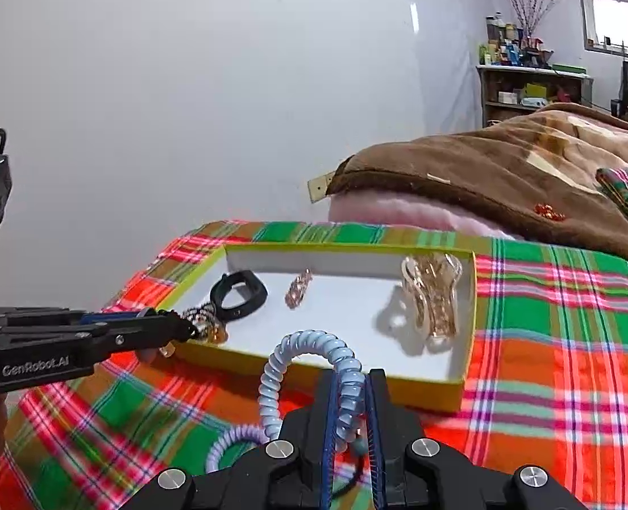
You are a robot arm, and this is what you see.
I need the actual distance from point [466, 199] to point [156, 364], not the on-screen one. Just about 0.45m.
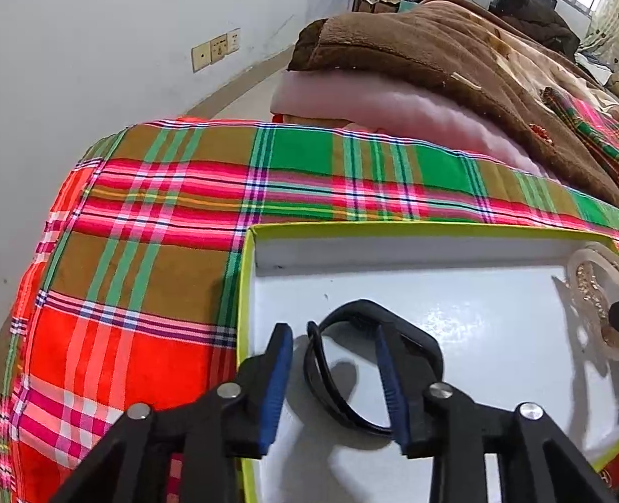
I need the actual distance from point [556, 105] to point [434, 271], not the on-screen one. Just about 0.63m.
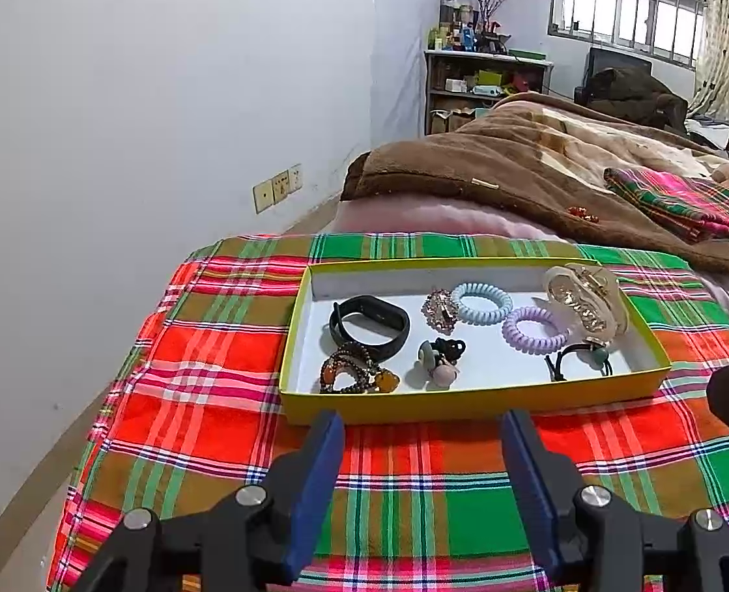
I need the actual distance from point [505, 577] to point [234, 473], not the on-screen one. Just about 0.17m.
